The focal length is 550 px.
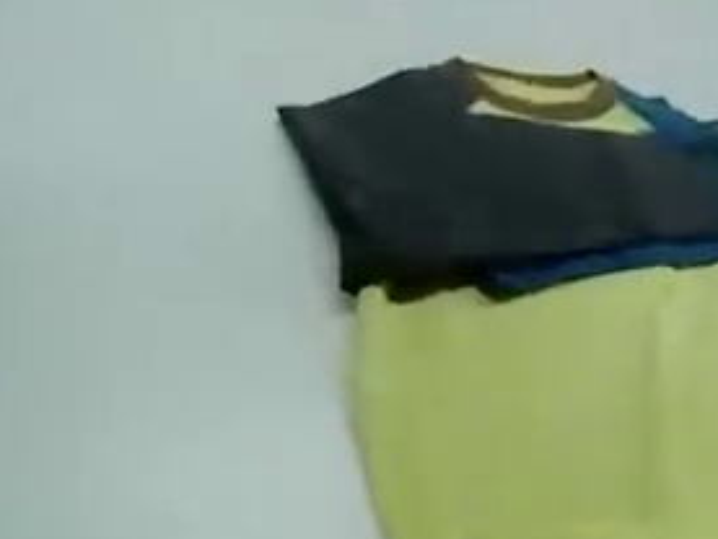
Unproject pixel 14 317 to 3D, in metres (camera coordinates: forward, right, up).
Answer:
(0.237, -0.175, -0.016)

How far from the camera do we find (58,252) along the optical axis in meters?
0.26

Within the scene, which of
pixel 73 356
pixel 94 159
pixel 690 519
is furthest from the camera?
pixel 94 159

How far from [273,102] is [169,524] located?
25.8 centimetres

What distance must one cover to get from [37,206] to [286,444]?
0.21m

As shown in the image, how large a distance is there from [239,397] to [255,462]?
0.03m

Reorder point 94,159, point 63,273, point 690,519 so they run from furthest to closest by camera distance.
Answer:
point 94,159, point 63,273, point 690,519

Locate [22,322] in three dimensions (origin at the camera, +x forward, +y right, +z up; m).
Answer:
(0.235, -0.169, -0.019)

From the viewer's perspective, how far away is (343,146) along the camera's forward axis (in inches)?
12.22

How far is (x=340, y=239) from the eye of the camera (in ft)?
0.86

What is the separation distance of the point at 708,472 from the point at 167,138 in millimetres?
348

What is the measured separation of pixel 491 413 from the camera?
220mm

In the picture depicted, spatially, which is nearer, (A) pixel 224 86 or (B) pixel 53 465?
(B) pixel 53 465

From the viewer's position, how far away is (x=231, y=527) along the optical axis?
0.19 metres

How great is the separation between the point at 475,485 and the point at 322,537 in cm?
6.4

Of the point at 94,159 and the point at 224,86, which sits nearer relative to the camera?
the point at 94,159

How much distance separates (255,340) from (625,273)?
0.650 feet

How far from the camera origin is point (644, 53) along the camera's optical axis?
47.6 cm

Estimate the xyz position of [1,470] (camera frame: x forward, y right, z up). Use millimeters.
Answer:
(190, -160, -77)

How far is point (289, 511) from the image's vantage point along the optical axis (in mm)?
193

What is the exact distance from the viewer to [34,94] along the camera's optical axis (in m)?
0.35

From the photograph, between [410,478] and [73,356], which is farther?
[73,356]

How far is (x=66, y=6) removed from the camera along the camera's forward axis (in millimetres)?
446
